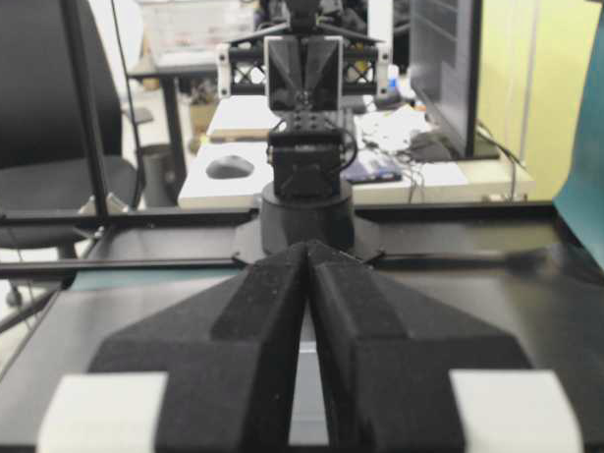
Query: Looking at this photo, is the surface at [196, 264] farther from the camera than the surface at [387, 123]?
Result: no
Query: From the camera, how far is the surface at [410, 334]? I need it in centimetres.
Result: 8.8cm
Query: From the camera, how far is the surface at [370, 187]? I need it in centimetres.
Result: 106.0cm
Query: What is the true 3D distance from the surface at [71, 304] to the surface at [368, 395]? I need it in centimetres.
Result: 61.6cm
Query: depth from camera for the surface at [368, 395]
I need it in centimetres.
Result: 7.8cm
